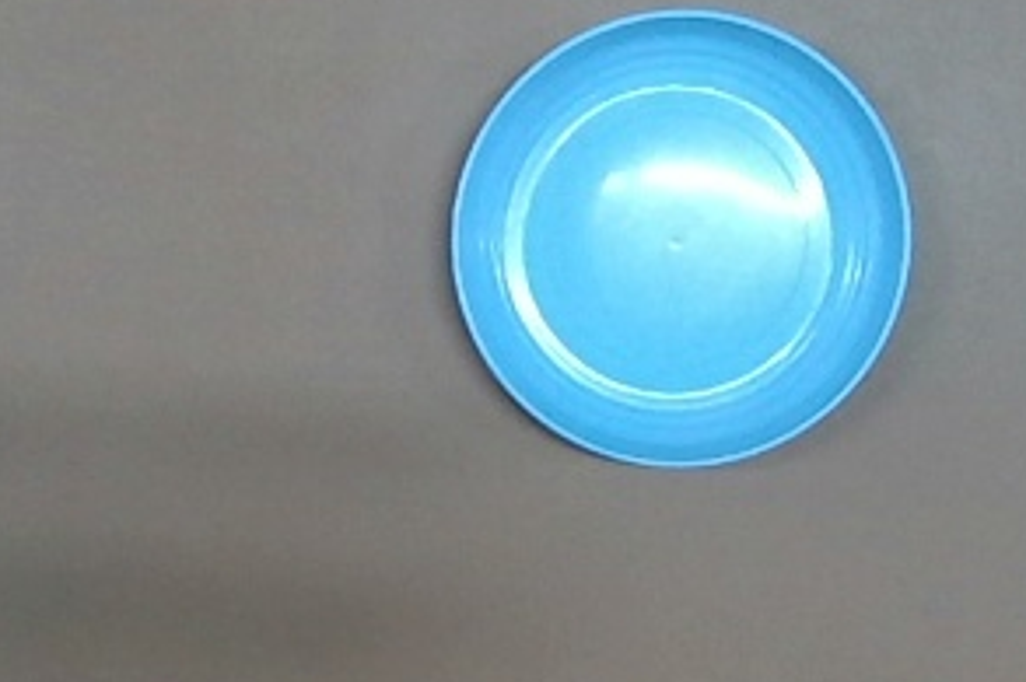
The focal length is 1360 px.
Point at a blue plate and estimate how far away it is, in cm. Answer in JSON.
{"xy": [681, 222], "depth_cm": 60.3}
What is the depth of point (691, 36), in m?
0.58
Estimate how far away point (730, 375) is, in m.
0.61
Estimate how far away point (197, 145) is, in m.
0.62
